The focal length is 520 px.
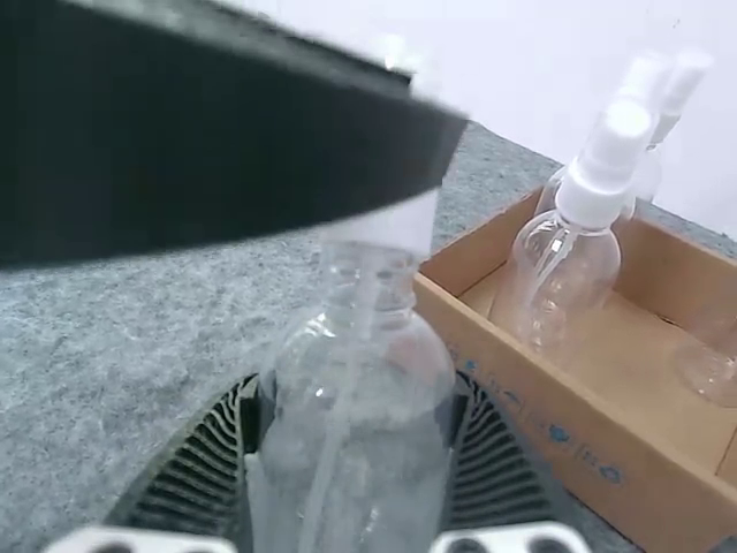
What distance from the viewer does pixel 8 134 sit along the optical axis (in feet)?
0.179

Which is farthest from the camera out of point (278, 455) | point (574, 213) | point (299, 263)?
point (299, 263)

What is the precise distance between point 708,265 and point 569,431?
139 mm

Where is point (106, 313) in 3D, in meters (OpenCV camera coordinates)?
(-0.150, 0.020, 0.286)

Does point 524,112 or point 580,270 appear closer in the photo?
point 580,270

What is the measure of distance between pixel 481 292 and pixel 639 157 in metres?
0.168

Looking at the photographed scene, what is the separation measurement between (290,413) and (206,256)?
24.6cm

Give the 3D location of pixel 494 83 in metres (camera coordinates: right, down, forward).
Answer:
(0.107, -0.181, 0.486)

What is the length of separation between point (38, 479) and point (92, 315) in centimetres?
9.3

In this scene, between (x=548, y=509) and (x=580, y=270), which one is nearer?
(x=548, y=509)

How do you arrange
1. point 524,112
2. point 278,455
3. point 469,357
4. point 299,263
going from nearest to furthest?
point 278,455, point 469,357, point 299,263, point 524,112

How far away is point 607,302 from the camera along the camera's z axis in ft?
1.074

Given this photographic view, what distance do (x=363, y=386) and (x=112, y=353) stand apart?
0.217 metres

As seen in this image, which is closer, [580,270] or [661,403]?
[580,270]

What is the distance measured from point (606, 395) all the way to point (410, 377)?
0.714 ft

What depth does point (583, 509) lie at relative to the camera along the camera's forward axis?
236 millimetres

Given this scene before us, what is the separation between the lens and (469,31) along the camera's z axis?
481 millimetres

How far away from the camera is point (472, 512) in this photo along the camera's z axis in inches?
3.12

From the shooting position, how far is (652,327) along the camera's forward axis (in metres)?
0.315

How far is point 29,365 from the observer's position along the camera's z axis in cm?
25.9

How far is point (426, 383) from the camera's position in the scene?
104 millimetres

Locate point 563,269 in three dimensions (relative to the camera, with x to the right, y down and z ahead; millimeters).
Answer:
(72, -3, 203)

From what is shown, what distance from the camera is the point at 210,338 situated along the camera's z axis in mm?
280
